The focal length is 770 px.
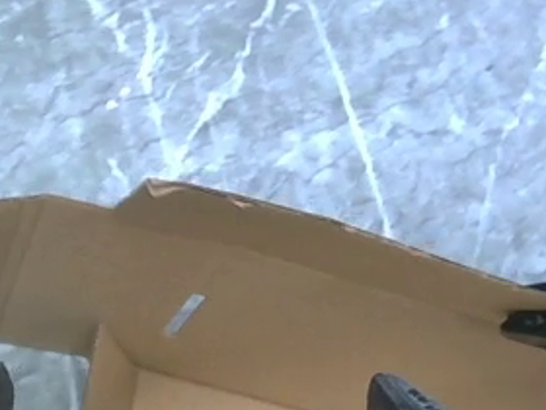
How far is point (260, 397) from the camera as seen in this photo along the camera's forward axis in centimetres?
27.9

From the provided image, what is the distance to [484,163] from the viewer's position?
1.375 feet

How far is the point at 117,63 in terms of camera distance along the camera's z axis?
33.9cm

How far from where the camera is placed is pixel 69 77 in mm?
323

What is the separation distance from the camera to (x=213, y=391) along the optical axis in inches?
10.84

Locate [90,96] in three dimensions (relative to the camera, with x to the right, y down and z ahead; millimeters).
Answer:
(-77, -45, 322)

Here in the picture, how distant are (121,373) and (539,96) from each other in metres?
0.33

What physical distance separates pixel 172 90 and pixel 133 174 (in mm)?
52

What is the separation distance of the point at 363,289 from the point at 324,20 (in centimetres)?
24.3

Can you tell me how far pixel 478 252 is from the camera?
0.38 meters

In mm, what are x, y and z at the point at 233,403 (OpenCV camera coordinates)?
(-15, 73, 276)

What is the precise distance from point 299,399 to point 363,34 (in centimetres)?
22.5

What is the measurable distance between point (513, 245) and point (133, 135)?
20.1cm

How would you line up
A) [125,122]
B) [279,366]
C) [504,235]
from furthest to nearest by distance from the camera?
[504,235] > [125,122] > [279,366]

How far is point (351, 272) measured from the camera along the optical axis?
19.8 cm

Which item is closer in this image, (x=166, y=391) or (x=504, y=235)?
(x=166, y=391)

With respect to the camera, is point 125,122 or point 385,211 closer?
point 125,122

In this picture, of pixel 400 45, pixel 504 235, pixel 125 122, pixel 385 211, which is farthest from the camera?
pixel 400 45

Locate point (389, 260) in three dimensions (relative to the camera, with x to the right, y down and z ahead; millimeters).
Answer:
(28, 14, 188)

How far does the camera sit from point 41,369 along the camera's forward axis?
0.826 ft

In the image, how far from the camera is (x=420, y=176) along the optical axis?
39.0 cm

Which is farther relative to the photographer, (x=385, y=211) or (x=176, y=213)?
(x=385, y=211)

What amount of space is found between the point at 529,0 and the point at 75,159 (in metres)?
0.35
